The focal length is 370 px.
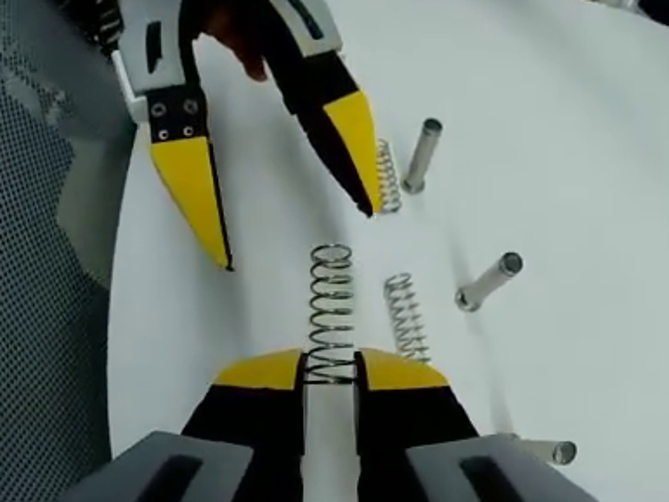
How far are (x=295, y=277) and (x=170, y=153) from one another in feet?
0.369

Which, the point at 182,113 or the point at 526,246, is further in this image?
the point at 526,246

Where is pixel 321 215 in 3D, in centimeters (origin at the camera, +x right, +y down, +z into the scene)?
(-0.8, -2.2, 23.0)

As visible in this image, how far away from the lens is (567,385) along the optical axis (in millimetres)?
187

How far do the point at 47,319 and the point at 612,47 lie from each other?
72.5 centimetres

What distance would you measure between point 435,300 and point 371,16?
1.014ft

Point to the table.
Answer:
(649,132)

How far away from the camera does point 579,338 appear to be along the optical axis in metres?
0.200

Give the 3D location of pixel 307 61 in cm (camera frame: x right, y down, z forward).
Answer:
(-1.1, -7.7, 13.5)

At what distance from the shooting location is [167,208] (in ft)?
0.744

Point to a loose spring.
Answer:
(404, 312)

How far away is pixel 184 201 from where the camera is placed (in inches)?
4.77

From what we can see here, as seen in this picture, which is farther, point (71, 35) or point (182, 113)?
point (71, 35)

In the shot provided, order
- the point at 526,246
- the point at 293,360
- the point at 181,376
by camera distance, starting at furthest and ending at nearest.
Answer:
the point at 526,246 → the point at 181,376 → the point at 293,360

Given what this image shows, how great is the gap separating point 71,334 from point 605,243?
386 mm

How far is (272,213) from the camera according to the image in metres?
0.229

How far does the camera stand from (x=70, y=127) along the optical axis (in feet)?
0.675

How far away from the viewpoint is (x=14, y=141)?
0.158 metres

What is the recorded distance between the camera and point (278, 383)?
93 mm
